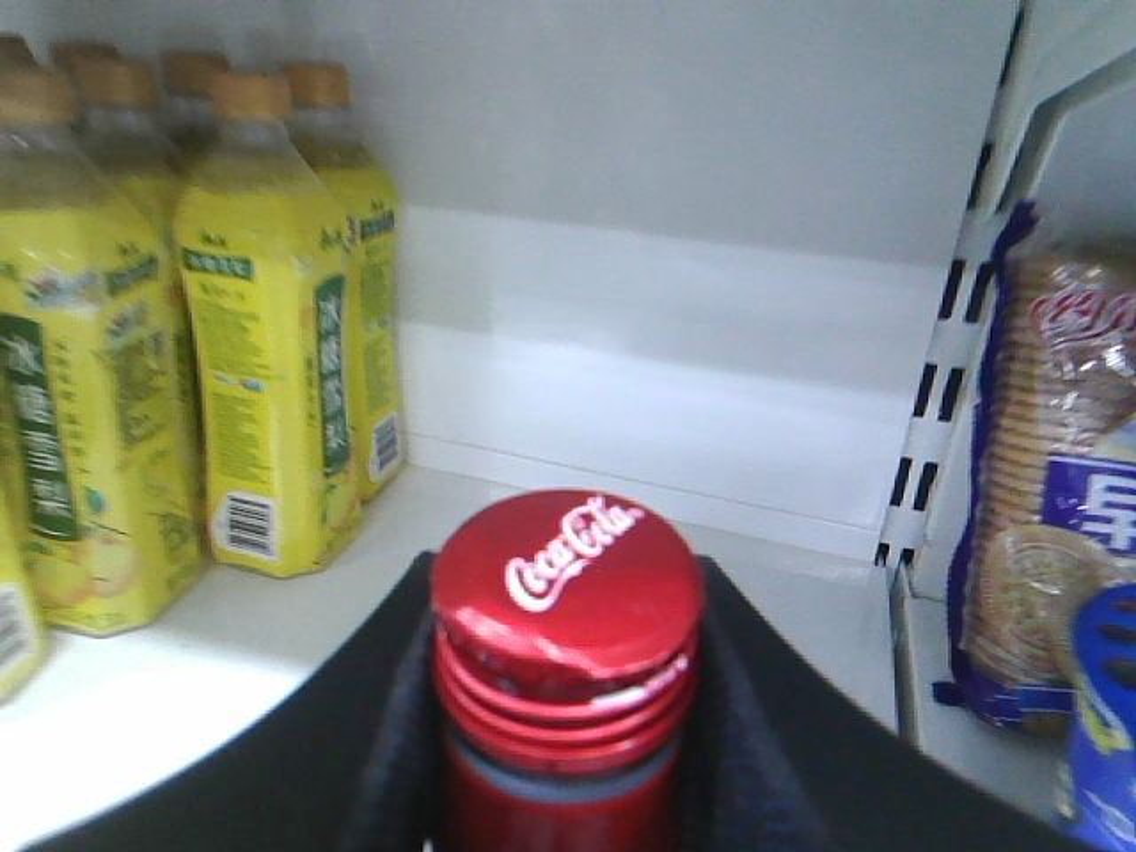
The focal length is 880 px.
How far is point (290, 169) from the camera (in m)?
0.360
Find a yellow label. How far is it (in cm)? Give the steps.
Location: (109, 542)
Opposite edges: (68, 208), (115, 631)
Size in the image = sqrt((115 - 68)**2 + (631 - 208)**2) = 426 px
True size ~ 16.9 cm
Depth = focal length * true size / size in the image = 880 * 16.9 / 426 = 34.9 cm
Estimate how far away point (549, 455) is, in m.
0.489
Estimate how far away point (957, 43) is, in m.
0.353
